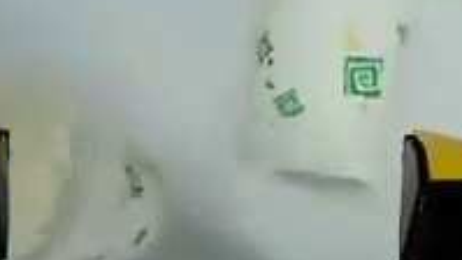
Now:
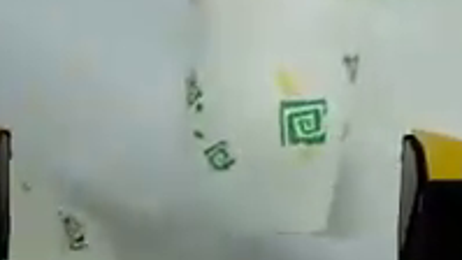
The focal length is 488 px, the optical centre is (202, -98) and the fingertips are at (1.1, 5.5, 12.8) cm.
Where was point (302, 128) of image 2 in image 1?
[361, 82]
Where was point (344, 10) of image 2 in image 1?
out of view
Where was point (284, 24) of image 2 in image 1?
out of view
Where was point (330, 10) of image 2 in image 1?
out of view
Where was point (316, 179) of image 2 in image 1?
[372, 129]
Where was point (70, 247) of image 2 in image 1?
[130, 195]
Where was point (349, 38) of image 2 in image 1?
[402, 9]
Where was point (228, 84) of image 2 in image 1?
[298, 40]
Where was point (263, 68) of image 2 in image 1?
[331, 26]
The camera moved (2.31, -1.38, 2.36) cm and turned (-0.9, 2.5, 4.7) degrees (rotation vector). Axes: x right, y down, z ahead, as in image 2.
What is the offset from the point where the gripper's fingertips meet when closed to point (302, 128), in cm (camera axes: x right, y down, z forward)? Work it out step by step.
In image 1: (361, 82)
Lens distortion: too large to triangulate
Estimated depth ≈ 13.8 cm
Right of the camera ≈ 3.1 cm
Down from the camera ≈ 7.0 cm
From the fingertips = (right, down, depth) - fingertips = (3.1, 7.0, 13.8) - (1.1, 5.5, 12.8) = (2.0, 1.5, 1.0) cm
Would closing now pinch that exact spot? maybe
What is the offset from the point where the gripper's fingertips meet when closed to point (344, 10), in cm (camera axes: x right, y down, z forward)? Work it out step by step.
In image 1: out of view, so can't triangulate
Estimated depth ≈ 15.4 cm
Right of the camera ≈ 4.7 cm
Down from the camera ≈ 3.6 cm
From the fingertips = (right, down, depth) - fingertips = (4.7, 3.6, 15.4) - (1.1, 5.5, 12.8) = (3.6, -1.9, 2.6) cm
Would closing now pinch that exact spot? no
